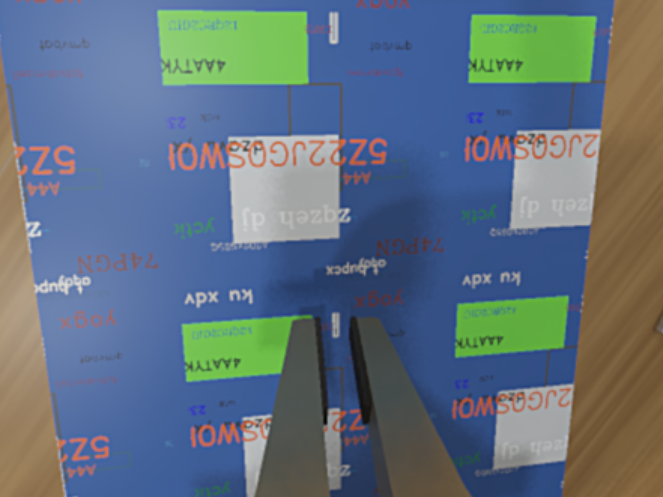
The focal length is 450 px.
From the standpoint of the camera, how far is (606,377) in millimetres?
183

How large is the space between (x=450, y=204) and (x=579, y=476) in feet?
0.46

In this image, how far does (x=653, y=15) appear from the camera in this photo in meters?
0.15

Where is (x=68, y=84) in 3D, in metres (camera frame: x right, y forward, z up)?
(-0.060, 0.096, 0.037)

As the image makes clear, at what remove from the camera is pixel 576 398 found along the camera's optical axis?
182 millimetres

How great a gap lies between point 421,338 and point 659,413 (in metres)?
0.13

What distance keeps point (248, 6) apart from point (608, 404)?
191 millimetres

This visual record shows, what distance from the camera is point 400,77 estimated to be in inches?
4.41

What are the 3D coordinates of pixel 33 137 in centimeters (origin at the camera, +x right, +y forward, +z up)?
(-6.8, 9.7, 2.6)

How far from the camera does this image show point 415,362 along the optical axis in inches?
5.16

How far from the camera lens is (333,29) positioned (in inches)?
4.17

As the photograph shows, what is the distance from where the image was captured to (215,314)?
0.12 meters

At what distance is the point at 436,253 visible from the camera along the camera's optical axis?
125mm

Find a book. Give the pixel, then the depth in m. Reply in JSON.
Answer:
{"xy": [299, 176], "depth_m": 0.112}
